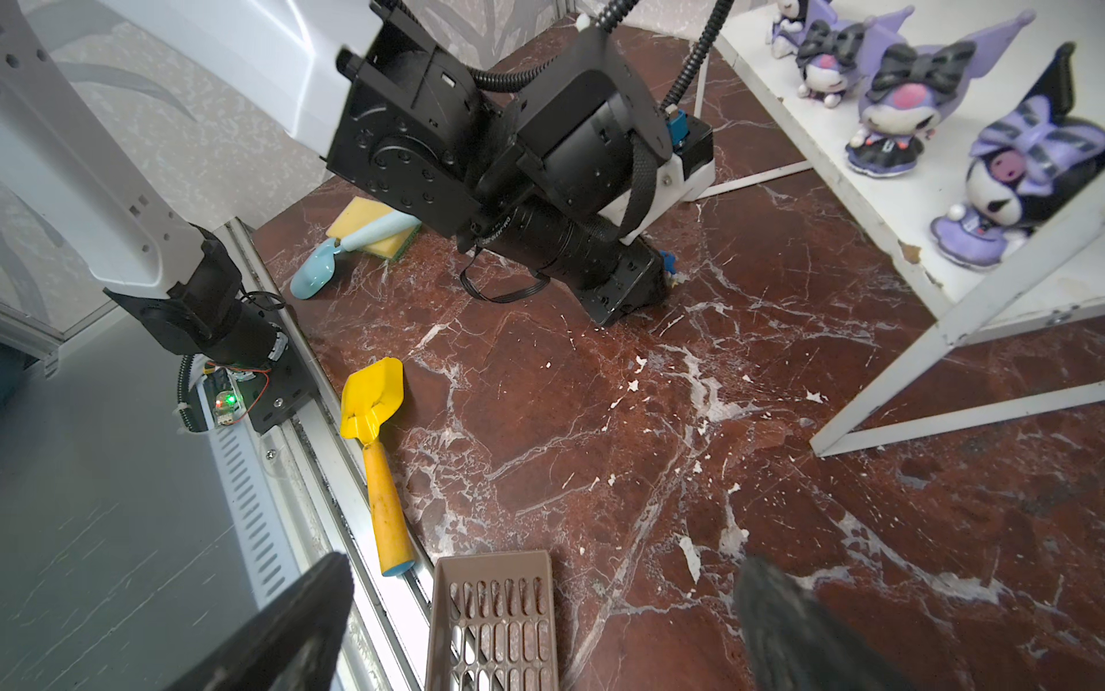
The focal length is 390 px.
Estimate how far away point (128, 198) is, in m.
0.28
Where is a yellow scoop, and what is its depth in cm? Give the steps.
Pixel: (374, 387)
Endpoints: (368, 367), (383, 574)
Size in the image = √((383 - 368)² + (574 - 367)²) = 208 px
Real size ≈ 19.0 cm
Distance = focal length · real size / size in the image = 390 · 19.0 / 208 = 35.6 cm
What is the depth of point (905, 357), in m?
0.19
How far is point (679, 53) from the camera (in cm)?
60.7
